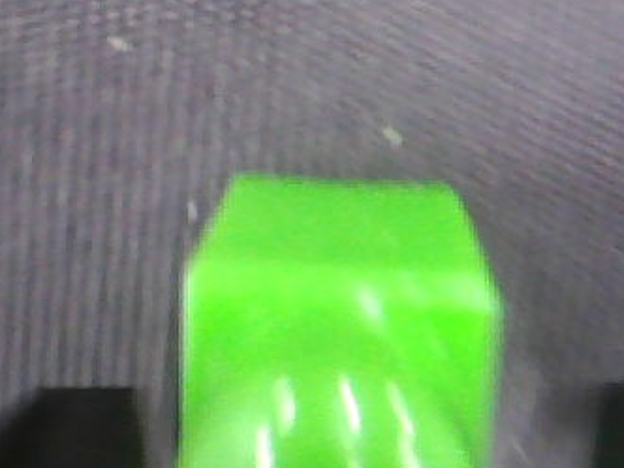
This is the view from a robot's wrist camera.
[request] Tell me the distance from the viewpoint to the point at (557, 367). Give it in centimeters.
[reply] roughly 12.7 centimeters
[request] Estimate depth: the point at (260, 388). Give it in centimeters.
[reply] roughly 8.6 centimeters
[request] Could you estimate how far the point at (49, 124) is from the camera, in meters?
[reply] roughly 0.126 meters
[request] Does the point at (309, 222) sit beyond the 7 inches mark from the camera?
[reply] nope
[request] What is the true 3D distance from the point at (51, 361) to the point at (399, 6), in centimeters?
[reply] roughly 7.0 centimeters
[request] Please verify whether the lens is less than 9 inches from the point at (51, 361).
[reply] yep
